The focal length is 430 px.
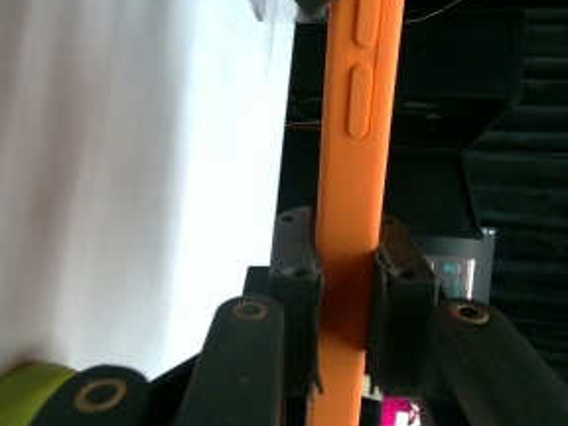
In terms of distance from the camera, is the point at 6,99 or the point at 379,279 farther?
the point at 6,99

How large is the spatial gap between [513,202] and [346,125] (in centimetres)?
235.2

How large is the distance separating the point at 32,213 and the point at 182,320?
0.415ft

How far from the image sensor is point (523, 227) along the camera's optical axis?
212.1cm

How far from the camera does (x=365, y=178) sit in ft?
0.259

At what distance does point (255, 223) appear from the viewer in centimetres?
37.3

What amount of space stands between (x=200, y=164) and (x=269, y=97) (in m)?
0.165

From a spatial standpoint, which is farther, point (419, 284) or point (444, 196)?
point (444, 196)

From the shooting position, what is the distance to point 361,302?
87mm

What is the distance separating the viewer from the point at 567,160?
209.8cm

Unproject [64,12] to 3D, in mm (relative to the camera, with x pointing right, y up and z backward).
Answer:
(-68, 62, -133)

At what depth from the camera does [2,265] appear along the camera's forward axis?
4.60 inches

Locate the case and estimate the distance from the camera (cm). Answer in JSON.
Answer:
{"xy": [357, 219], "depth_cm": 8.1}

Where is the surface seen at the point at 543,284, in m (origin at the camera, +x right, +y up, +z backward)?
(1.301, -0.361, -2.115)

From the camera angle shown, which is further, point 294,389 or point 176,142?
point 176,142

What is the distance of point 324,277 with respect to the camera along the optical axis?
0.278 ft

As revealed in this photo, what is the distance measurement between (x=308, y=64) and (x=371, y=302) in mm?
1403

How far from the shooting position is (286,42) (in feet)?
1.460
